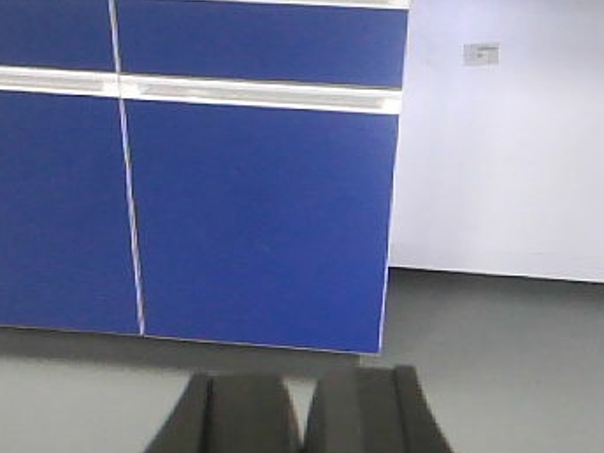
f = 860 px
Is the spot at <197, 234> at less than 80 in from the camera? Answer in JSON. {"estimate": true}
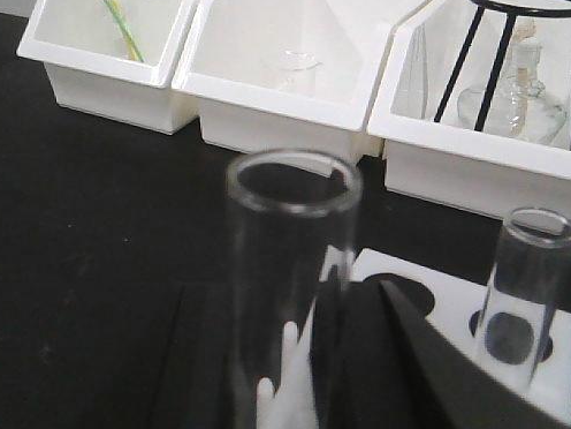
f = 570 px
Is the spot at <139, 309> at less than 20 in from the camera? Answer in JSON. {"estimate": true}
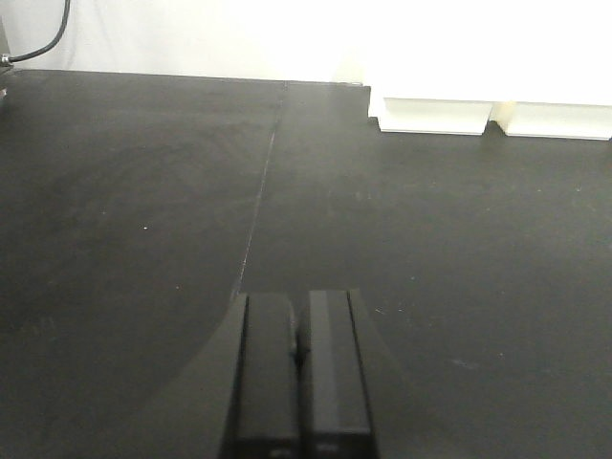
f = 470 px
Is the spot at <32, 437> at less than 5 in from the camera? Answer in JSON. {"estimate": false}
